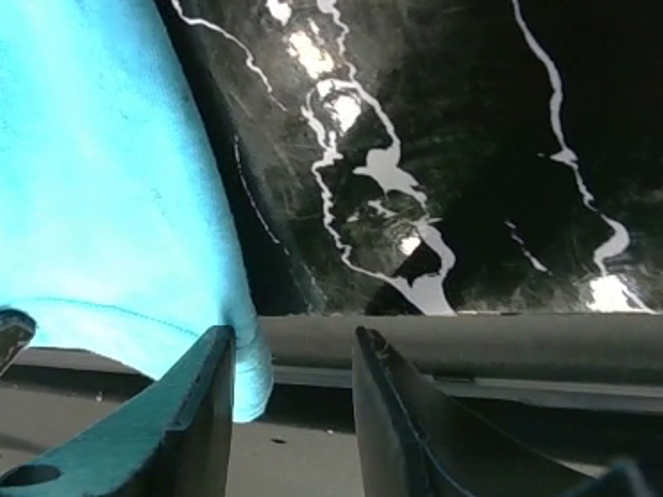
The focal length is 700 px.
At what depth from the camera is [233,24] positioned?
109 mm

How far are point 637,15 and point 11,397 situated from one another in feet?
0.997

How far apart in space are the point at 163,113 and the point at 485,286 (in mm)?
64

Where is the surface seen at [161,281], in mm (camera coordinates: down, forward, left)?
(7, 155, 38)

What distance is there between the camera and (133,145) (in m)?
0.130

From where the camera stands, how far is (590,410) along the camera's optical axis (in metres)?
0.157

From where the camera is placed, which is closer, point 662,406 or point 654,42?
point 654,42

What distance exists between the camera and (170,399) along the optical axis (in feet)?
0.334

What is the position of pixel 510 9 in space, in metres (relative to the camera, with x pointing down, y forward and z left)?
(-0.030, 0.089, -0.022)

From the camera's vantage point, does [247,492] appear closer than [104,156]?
No

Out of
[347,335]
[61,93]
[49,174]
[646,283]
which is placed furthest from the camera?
[347,335]

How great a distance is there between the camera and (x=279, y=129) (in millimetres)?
120

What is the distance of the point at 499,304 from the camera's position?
12.7cm

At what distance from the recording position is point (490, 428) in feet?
0.304

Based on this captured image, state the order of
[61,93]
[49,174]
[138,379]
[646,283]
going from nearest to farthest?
1. [646,283]
2. [61,93]
3. [49,174]
4. [138,379]

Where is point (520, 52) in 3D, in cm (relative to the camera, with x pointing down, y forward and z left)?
(-2.5, 9.2, -2.5)

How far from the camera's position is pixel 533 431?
16.0 cm

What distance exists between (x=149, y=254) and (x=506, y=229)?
0.255 ft

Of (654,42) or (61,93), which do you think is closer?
(654,42)

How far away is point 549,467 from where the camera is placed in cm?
7.7

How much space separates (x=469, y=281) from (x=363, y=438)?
36 mm

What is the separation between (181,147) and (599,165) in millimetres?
69

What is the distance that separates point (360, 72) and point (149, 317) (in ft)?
0.299
